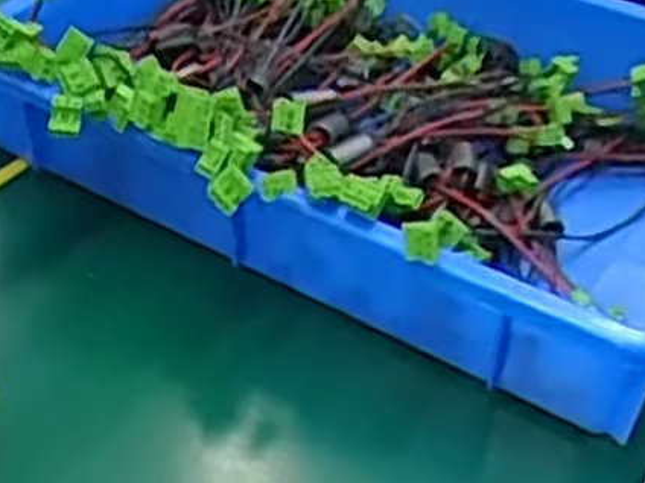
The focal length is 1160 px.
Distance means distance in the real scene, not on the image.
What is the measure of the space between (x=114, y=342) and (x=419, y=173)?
190 millimetres

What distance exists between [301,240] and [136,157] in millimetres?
99

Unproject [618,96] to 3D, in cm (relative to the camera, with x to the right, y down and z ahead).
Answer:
(17.6, -8.8, 73.6)

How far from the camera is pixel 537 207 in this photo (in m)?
0.664

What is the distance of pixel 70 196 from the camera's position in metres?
0.677

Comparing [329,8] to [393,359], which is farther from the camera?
[329,8]

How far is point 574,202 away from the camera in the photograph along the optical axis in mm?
691

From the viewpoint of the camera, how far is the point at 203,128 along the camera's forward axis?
0.562 meters

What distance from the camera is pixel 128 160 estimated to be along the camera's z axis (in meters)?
0.610

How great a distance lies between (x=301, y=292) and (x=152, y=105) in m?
0.128

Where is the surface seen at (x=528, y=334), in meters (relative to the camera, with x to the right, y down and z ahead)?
(0.091, 0.042, 0.543)

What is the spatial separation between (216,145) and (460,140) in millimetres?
179

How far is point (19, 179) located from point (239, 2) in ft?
0.673

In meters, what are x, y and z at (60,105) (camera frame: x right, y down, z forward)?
(-0.132, -0.069, 0.576)

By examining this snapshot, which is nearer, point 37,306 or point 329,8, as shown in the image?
point 37,306

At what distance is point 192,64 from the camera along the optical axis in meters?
0.706

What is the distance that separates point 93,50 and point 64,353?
16.5cm

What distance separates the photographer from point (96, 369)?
59.7 centimetres

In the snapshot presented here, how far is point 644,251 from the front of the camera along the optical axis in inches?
26.54

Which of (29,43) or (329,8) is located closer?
(29,43)

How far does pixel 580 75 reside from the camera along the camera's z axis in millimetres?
735
